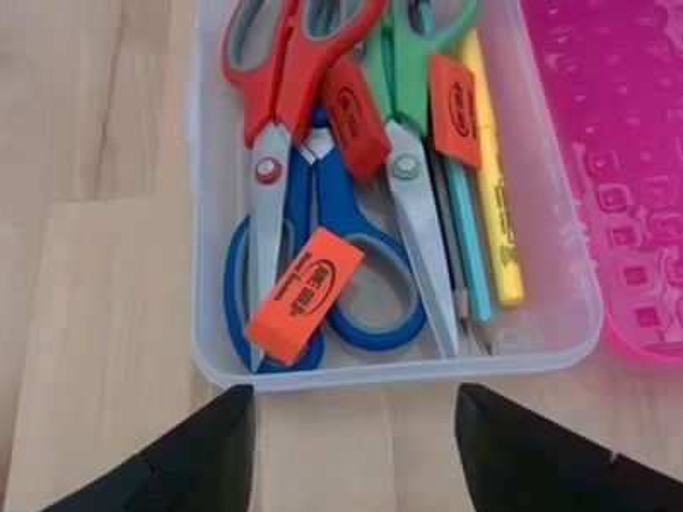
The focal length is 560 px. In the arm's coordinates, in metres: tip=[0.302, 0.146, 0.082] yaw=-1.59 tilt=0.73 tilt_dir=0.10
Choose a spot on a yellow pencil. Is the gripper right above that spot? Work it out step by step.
Yellow pencil: at (490, 171)
Where the gripper would land: (357, 455)
Error right in the picture ≈ 0.056 m
Error up in the picture ≈ 0.109 m
Picture right, in the arm's axes = (cos(yaw), sin(yaw)) = (cos(-1.59), sin(-1.59)) = (-0.019, -1.000)
Picture up, in the arm's axes = (-sin(yaw), cos(yaw)) = (1.000, -0.019)
Move = error right × picture right + error up × picture up = 0.056 × (-0.019, -1.000) + 0.109 × (1.000, -0.019) = (0.108, -0.058) m
Target = tip + move = (0.302, 0.146) + (0.108, -0.058) = (0.410, 0.088) m
Distance to move = √(0.108² + (-0.058)²) = 0.123 m
Lined up (within 0.02 m)? 0.123 ≥ 0.02, so no
